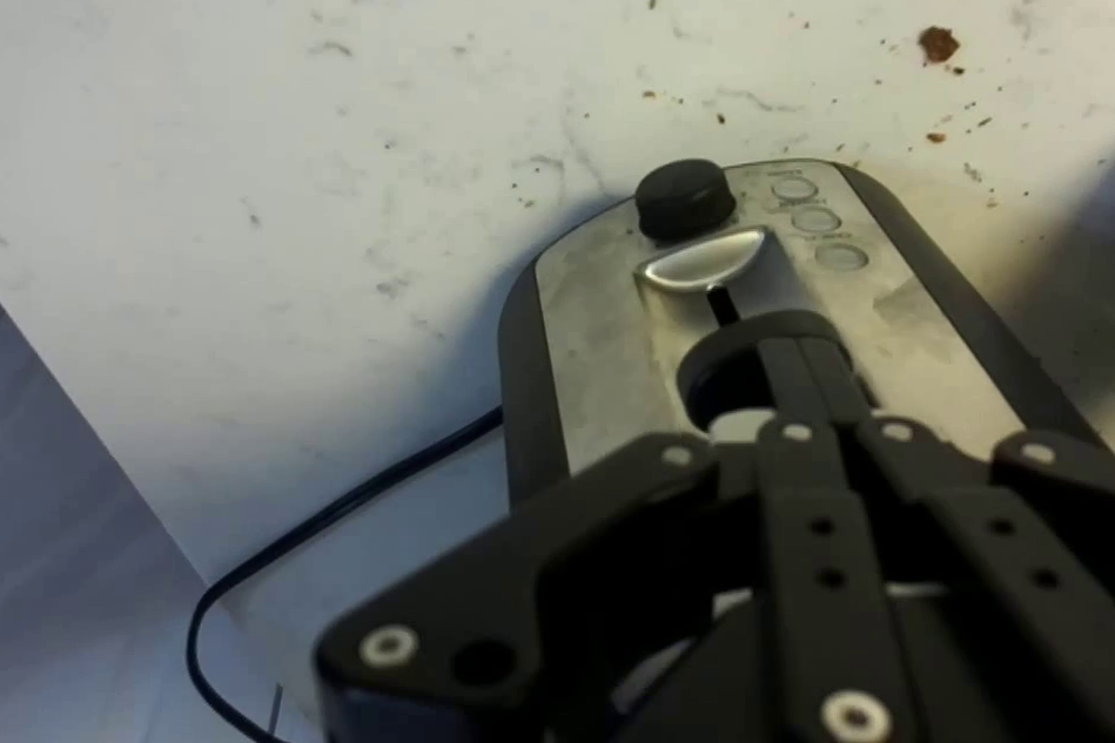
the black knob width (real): 28mm
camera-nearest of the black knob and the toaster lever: The toaster lever
